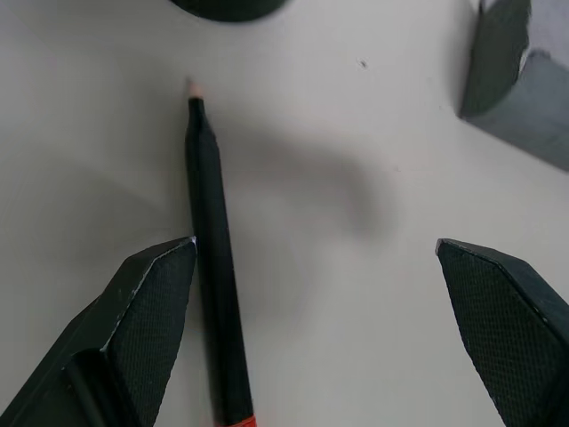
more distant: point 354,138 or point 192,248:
point 354,138
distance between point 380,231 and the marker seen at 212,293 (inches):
2.6
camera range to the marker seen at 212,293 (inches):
4.2
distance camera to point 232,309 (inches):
4.2
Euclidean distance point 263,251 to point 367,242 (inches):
1.6
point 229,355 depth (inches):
4.1
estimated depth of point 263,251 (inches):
4.6
